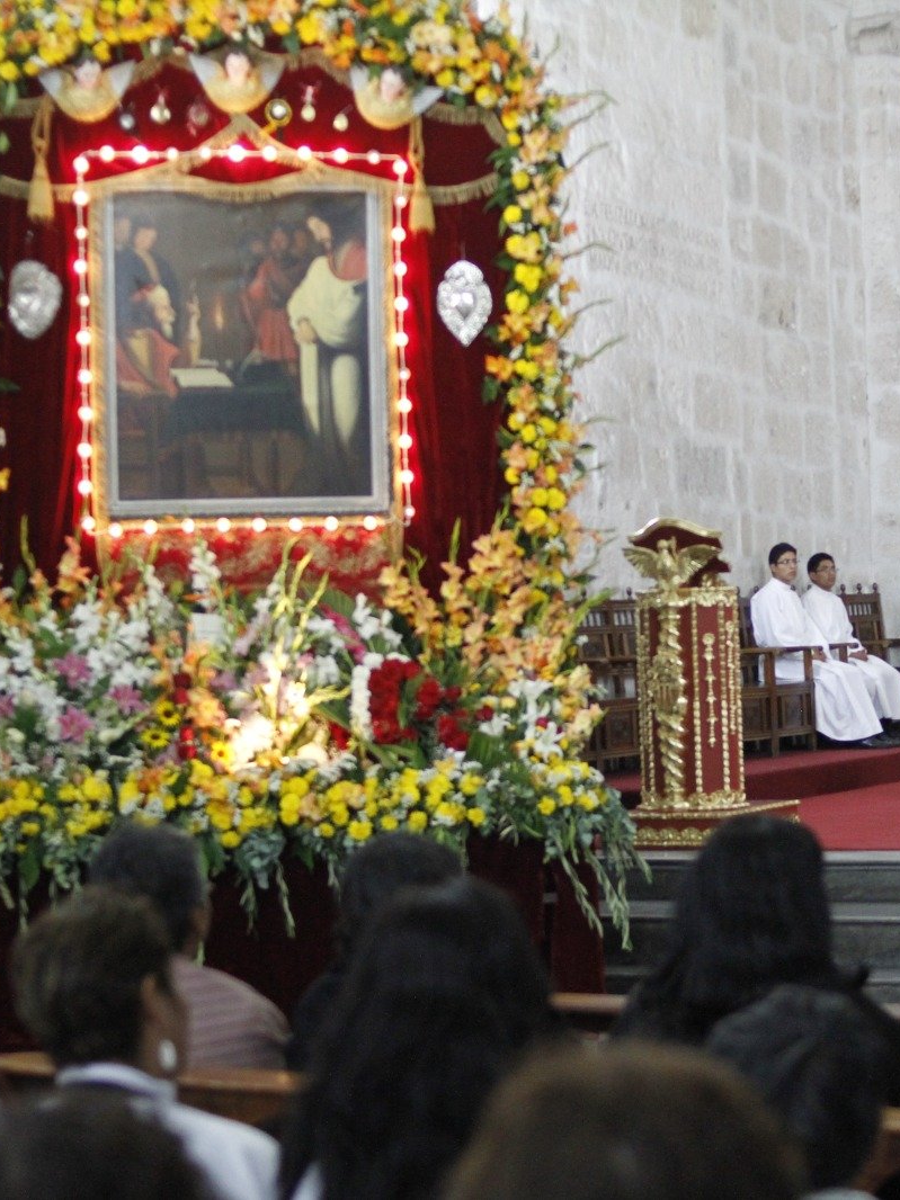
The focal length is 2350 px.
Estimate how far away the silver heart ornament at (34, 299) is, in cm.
743.0
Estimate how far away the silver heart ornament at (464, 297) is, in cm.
761.3
